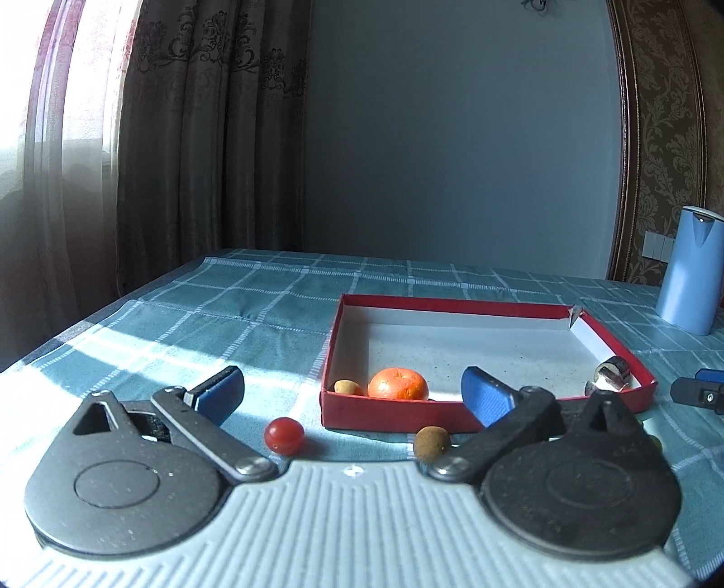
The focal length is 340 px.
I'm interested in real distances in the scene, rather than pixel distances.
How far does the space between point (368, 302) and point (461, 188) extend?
36.57 inches

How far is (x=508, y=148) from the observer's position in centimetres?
104.1

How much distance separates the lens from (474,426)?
218mm

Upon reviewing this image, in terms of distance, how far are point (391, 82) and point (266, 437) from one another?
4.264 ft

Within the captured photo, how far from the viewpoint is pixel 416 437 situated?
0.20 metres

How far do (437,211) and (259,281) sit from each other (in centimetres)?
87.1

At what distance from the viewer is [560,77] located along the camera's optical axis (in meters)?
0.88

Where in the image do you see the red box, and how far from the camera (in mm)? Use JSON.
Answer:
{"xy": [393, 414], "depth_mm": 216}

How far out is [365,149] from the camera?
4.047 feet

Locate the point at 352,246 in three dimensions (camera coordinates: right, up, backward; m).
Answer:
(-0.007, 0.166, -1.365)

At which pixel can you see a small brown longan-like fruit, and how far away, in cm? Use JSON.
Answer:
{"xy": [432, 444], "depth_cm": 19.1}

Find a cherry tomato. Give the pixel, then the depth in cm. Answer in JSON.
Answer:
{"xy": [283, 434], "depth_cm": 19.3}

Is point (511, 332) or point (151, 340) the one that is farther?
point (511, 332)

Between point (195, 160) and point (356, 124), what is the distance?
68.6 centimetres

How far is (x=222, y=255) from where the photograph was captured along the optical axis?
66.8cm

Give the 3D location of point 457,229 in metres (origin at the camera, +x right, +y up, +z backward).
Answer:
(0.384, 0.216, -1.197)

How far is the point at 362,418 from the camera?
0.22 m

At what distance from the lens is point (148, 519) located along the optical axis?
0.127 feet

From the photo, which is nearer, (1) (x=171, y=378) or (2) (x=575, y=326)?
(1) (x=171, y=378)

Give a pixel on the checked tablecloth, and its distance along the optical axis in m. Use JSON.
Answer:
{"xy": [226, 312], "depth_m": 0.394}

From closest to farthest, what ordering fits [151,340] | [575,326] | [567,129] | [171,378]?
[171,378], [151,340], [575,326], [567,129]

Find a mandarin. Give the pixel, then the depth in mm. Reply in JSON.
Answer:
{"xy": [398, 384], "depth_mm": 230}
